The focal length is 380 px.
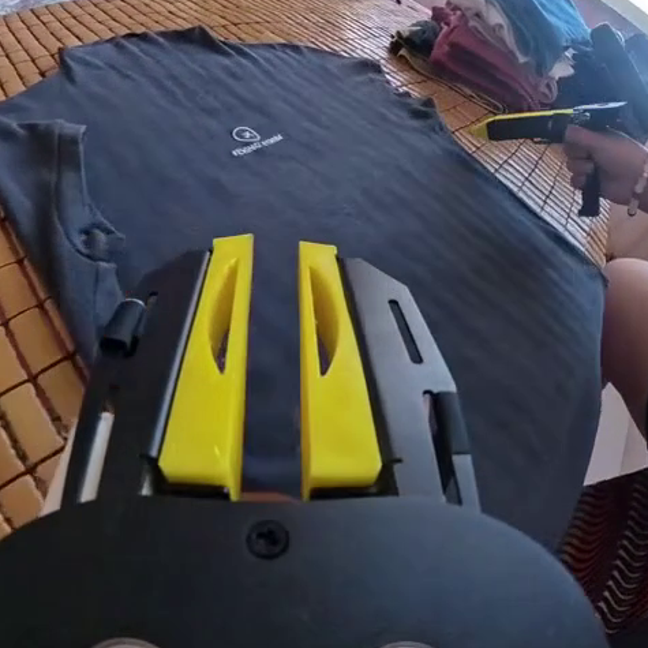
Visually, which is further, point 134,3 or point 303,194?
point 134,3

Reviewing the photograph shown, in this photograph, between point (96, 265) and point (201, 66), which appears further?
point (201, 66)

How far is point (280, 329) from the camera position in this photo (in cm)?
28.8

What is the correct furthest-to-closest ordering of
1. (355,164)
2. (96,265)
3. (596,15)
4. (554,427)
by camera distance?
1. (596,15)
2. (355,164)
3. (554,427)
4. (96,265)

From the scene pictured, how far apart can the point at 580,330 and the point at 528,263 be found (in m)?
0.106

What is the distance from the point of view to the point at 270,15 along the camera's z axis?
0.629 m

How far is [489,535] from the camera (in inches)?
2.21

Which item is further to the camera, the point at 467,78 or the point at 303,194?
the point at 467,78

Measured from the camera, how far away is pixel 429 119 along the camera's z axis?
0.540 meters

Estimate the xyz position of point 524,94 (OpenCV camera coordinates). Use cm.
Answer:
(44.8, -46.1, 66.5)

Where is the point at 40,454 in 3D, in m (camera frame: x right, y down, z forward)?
(-0.162, 0.086, 0.185)

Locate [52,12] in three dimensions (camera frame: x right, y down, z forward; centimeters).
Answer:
(-47.4, -51.9, 40.7)

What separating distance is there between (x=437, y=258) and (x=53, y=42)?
0.612 m

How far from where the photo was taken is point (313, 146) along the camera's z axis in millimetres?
419

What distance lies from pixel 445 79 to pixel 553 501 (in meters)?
0.778

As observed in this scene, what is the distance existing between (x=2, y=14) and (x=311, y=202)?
2.262 ft

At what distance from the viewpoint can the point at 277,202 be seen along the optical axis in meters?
0.352

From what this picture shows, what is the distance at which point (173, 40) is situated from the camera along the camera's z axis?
445 mm

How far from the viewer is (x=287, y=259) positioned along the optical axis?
1.054ft

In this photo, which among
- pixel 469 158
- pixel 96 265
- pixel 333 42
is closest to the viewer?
pixel 96 265

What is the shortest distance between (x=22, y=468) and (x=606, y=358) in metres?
0.762

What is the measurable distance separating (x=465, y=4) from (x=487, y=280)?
2.273ft

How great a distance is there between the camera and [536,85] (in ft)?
2.262
